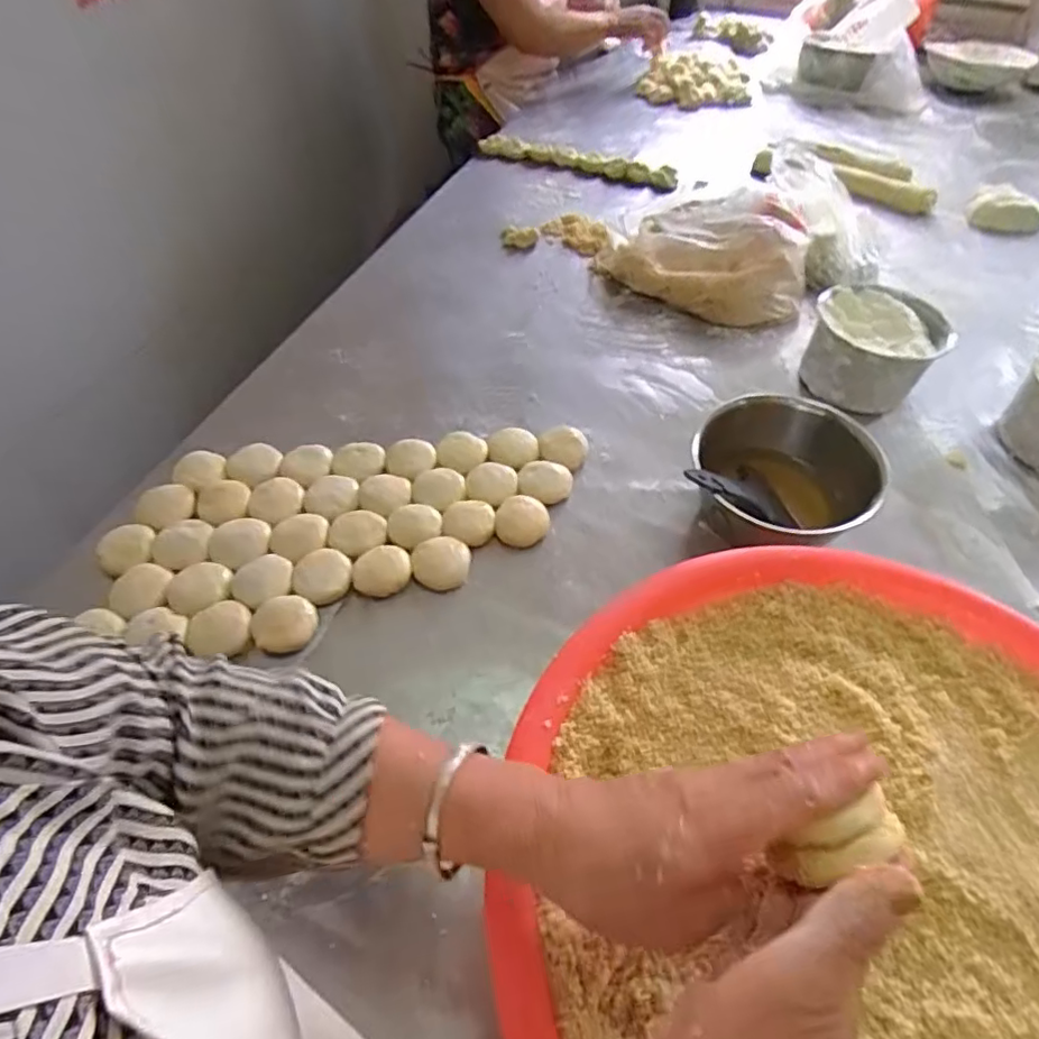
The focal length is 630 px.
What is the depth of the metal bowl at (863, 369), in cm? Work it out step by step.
Endpoints: (806, 344), (956, 344)
True size ~ 18.1 cm
Apparent size = 956 - 806 = 150 px
Distance from the camera = focal length * true size / apparent size = 630 * 18.1 / 150 = 76.0 cm
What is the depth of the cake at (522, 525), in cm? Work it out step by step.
Endpoints: (494, 522), (550, 522)
True size ~ 5.8 cm
Apparent size = 550 - 494 = 56 px
Distance from the camera = focal length * true size / apparent size = 630 * 5.8 / 56 = 65.2 cm
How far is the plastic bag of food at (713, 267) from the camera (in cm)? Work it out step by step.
Endpoints: (592, 260), (805, 260)
True size ~ 28.9 cm
Apparent size = 805 - 592 = 213 px
Distance from the camera = focal length * true size / apparent size = 630 * 28.9 / 213 = 85.5 cm
